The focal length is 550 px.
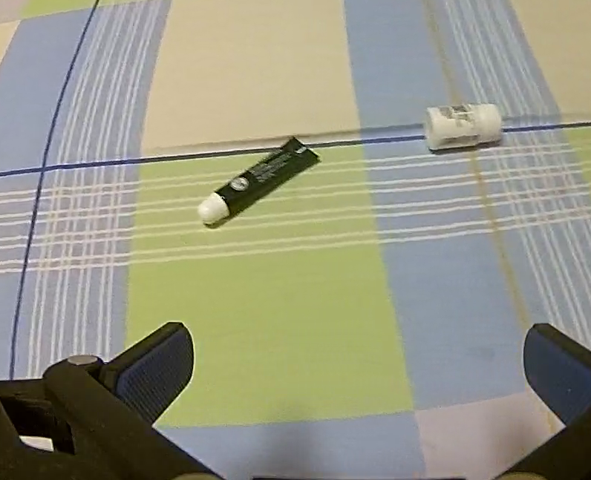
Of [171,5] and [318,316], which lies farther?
[171,5]

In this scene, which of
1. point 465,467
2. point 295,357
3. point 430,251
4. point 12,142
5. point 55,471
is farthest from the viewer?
point 12,142

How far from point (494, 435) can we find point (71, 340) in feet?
0.768

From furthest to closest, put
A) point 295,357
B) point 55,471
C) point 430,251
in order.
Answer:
point 430,251 → point 295,357 → point 55,471

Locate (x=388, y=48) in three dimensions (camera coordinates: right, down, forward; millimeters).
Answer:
(68, -144, 395)

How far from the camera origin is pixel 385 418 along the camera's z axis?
266 mm

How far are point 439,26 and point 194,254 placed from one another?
0.857 feet

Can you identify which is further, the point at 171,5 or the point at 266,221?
the point at 171,5

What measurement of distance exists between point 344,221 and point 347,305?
0.176 feet

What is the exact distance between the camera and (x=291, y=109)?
1.212 ft

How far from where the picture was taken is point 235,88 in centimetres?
38.1

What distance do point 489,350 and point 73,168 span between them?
0.936ft

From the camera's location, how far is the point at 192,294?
30.8 cm

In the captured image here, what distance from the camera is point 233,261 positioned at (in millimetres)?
317

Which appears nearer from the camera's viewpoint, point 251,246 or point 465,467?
point 465,467

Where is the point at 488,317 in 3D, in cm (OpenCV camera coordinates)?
(10.5, 4.4, 29.0)

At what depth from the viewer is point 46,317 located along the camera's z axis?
0.994ft

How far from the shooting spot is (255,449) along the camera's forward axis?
262 mm

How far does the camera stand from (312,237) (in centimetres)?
32.2

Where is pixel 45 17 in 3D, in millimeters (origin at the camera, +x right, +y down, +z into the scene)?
(-230, -193, 433)

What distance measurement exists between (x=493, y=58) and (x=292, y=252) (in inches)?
8.69

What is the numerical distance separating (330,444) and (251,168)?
0.170m

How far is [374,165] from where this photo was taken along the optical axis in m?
0.345
